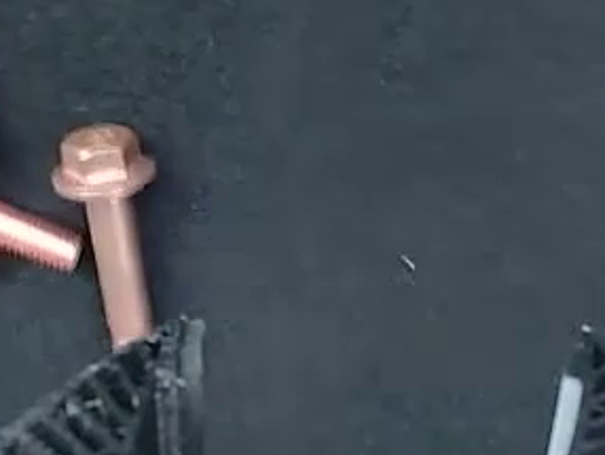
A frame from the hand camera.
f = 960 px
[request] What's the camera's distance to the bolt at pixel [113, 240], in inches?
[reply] 7.9
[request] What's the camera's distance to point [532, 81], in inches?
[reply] 7.5
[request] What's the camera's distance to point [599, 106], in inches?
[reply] 7.5
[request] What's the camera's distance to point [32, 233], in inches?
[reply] 8.0
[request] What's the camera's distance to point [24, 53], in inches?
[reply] 7.7
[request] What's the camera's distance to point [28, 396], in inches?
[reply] 9.2
